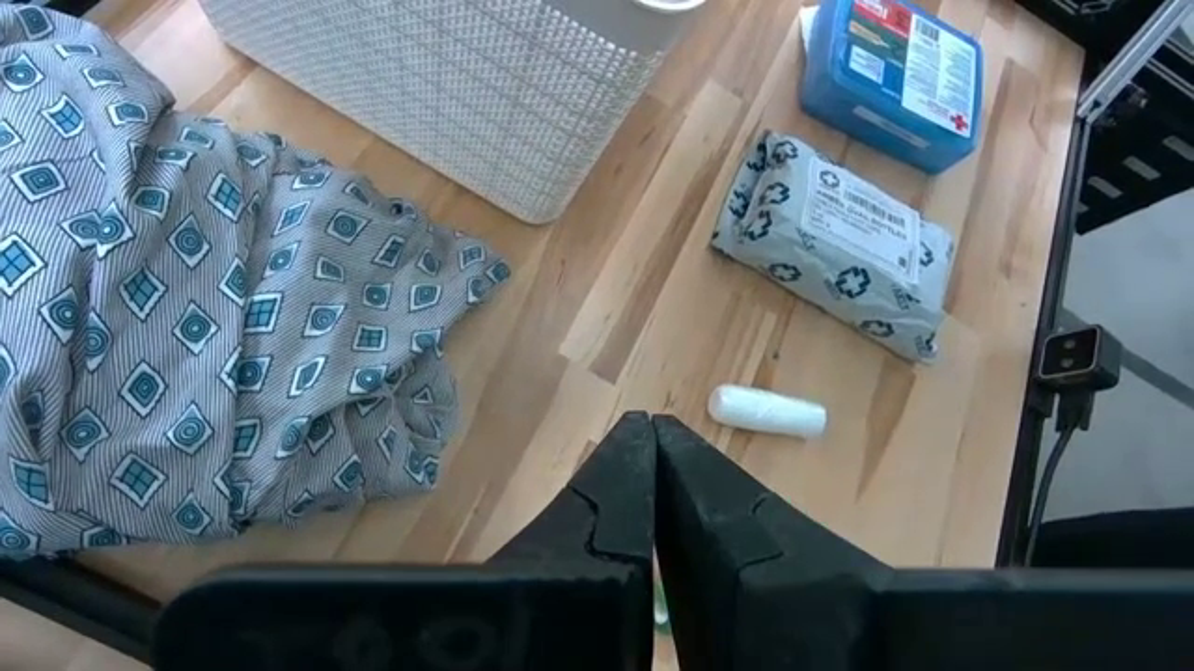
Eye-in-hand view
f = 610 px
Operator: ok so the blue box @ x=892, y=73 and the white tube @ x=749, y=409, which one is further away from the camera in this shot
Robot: blue box
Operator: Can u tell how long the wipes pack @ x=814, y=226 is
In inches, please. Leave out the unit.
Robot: 7.0
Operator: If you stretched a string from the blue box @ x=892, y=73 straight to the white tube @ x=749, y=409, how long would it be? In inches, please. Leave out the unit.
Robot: 12.9
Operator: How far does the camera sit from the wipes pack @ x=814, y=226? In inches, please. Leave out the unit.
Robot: 16.8
